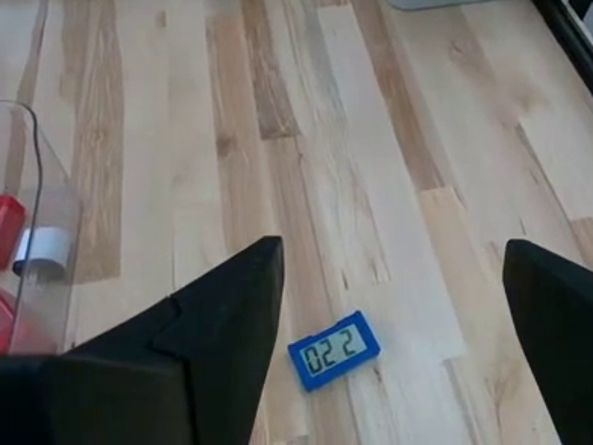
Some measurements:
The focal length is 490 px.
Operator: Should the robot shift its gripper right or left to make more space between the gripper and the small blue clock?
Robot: Right.
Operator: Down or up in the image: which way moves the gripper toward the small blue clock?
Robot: Down.
